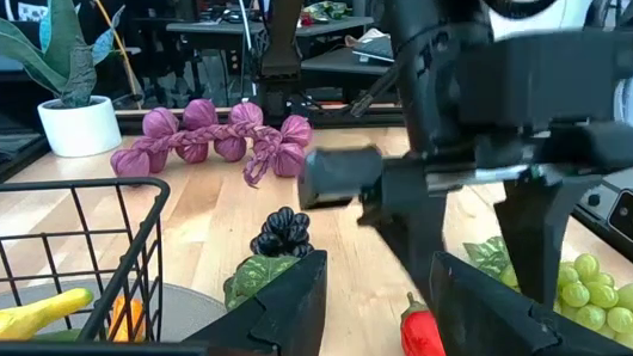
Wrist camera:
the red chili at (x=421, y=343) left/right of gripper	right
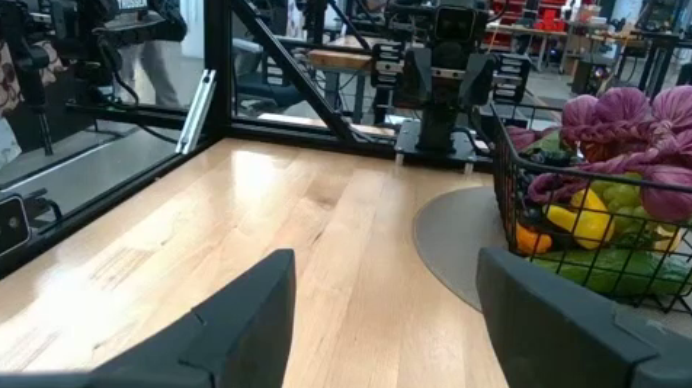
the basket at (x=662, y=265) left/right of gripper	right
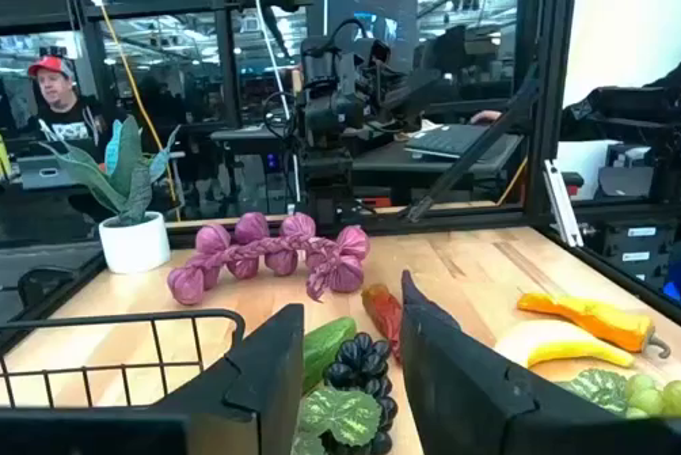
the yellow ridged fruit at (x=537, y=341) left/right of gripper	right
